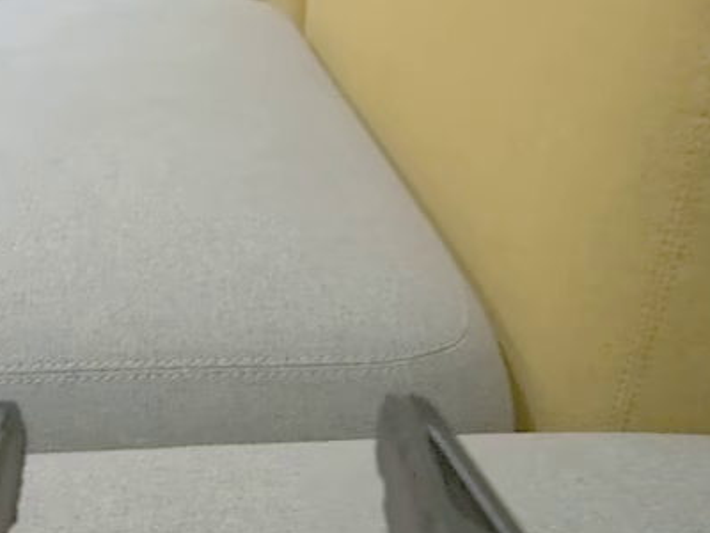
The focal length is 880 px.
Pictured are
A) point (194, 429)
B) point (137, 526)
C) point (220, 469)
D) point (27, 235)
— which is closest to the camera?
point (137, 526)

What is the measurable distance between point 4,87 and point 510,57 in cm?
48.7

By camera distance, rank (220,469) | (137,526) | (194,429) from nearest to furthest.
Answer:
(137,526)
(220,469)
(194,429)

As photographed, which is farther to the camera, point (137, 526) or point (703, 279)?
point (703, 279)

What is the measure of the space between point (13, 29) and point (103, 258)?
0.68 meters

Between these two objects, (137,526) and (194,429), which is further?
(194,429)

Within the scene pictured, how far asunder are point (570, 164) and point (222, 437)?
0.25 m

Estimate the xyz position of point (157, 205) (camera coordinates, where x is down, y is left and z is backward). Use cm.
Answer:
(-4.4, 13.8, -60.6)

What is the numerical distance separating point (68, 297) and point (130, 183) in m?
0.15

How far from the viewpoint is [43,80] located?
2.805ft

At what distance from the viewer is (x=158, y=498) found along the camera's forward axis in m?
0.33

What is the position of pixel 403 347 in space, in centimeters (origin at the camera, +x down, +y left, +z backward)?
(4.8, -2.7, -52.5)

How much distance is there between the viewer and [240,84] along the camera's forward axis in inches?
35.69

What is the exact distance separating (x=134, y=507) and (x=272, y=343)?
19.0 centimetres

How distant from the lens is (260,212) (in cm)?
61.9

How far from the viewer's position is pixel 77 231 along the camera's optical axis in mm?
562

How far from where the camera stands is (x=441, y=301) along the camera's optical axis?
567 millimetres

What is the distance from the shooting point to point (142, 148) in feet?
2.29

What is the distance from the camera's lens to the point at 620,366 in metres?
0.52

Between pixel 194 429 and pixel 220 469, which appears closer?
pixel 220 469

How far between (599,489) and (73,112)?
22.79 inches

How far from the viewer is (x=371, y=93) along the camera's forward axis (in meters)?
0.98

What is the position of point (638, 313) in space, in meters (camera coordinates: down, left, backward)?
(0.027, -0.149, -0.506)
